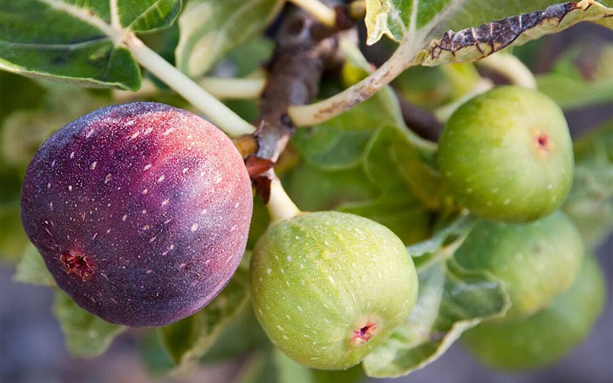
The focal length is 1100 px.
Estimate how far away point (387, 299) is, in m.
0.25
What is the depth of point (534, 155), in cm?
27.8
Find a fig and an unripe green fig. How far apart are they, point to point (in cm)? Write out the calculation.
Fig: at (139, 211), depth ≈ 22.7 cm
Unripe green fig: at (330, 287), depth ≈ 24.5 cm
Offset across the image ≈ 4.4 cm
Depth offset = 24.5 - 22.7 = 1.8 cm
Distance = √(offset across the image² + depth offset²) = √(4.4² + 1.8²) = 4.8 cm
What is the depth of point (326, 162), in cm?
32.8
